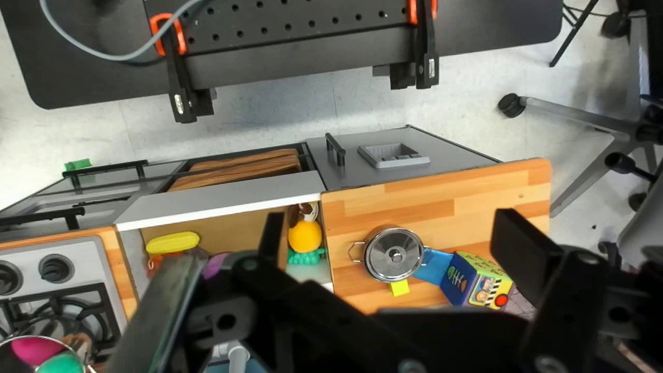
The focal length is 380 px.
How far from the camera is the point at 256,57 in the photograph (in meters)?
0.43

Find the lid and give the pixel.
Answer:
(393, 255)

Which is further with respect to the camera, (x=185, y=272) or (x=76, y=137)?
(x=76, y=137)

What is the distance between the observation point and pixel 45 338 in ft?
1.84

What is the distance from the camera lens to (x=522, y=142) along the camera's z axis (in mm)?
1260

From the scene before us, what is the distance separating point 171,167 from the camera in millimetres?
1076

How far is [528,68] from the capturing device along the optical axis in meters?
1.19

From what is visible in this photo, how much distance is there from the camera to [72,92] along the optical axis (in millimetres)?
425

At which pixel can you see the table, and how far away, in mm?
(393, 205), 632 mm

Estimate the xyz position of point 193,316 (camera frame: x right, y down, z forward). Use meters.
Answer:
(-0.036, 0.034, 0.101)

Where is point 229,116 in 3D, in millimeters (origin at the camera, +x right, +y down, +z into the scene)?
(-310, -217, 1165)

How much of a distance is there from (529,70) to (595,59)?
21.5 cm

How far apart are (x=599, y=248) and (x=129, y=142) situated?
1618mm

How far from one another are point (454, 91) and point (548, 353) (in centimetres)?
121.8

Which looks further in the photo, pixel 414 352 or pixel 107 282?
pixel 107 282

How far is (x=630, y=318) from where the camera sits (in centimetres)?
11.3

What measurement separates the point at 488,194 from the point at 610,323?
1.848ft

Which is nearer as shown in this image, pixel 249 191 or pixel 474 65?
pixel 249 191

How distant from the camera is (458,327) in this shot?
0.295 ft
